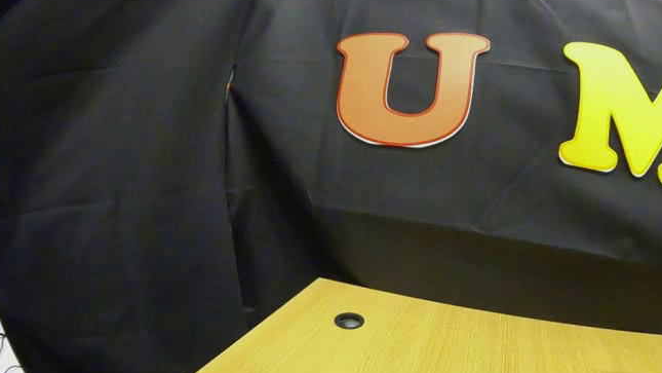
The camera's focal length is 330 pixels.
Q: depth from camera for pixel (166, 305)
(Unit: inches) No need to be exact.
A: 25 in
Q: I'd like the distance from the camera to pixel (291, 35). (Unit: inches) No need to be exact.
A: 27 in
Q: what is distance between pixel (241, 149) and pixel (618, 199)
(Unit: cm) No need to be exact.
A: 77 cm
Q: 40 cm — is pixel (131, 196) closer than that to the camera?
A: no
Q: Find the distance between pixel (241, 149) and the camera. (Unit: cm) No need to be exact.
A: 72 cm
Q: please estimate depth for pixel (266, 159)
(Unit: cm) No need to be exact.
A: 71 cm
